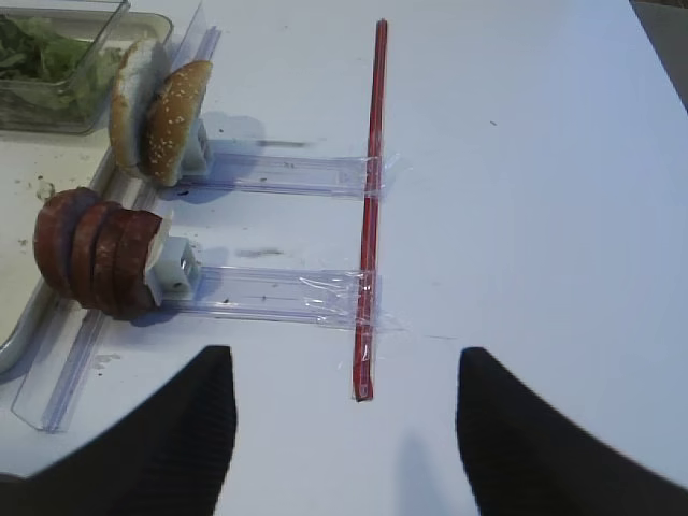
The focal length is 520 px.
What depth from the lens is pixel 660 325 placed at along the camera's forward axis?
0.327m

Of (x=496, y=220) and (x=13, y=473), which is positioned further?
(x=496, y=220)

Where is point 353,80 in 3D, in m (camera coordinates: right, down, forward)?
(0.006, -0.147, 0.479)

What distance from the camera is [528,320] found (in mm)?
330

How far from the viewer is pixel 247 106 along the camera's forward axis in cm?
45.7

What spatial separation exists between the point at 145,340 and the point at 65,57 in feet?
0.844

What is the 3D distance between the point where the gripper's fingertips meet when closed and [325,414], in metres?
0.190

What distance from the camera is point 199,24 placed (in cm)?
52.7

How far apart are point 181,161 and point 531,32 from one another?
365 mm

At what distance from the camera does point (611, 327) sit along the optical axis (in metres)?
0.327

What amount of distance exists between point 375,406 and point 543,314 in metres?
0.122

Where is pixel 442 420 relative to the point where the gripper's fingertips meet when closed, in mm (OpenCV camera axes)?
(54, 67, 176)

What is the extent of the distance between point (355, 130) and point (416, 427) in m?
0.245

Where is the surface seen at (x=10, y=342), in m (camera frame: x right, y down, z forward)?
(-0.193, 0.058, 0.303)

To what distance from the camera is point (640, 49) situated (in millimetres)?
502

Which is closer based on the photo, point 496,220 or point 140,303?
point 140,303

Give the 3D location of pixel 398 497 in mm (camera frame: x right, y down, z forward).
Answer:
(27, 132, 274)

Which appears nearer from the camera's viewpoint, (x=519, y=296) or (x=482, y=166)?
(x=519, y=296)

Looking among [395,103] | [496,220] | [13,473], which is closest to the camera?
[13,473]

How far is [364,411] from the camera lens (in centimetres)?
29.9

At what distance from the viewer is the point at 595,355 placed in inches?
12.48

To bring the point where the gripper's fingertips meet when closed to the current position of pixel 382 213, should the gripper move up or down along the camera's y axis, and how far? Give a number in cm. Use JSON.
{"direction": "up", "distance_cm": 5.4}

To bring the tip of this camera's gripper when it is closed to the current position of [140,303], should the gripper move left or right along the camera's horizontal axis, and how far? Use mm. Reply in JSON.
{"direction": "left", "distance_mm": 120}

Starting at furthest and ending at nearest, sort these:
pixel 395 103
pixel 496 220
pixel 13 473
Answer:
pixel 395 103 > pixel 496 220 > pixel 13 473

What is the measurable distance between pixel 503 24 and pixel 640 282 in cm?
30.8

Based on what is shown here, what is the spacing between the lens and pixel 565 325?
328 millimetres

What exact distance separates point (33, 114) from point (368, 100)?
26.8cm
